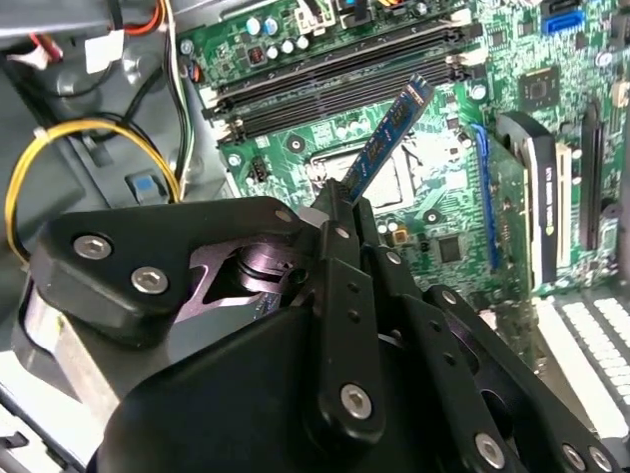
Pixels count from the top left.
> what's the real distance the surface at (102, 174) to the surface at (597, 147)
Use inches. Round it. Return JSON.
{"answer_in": 13}
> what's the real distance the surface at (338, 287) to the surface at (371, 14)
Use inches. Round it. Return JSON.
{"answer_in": 7}
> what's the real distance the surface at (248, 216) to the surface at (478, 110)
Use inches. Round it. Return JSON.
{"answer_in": 7}
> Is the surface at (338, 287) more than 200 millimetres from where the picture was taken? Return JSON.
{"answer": false}
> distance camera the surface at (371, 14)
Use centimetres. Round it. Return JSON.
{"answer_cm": 21}
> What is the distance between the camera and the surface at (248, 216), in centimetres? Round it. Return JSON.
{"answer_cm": 11}
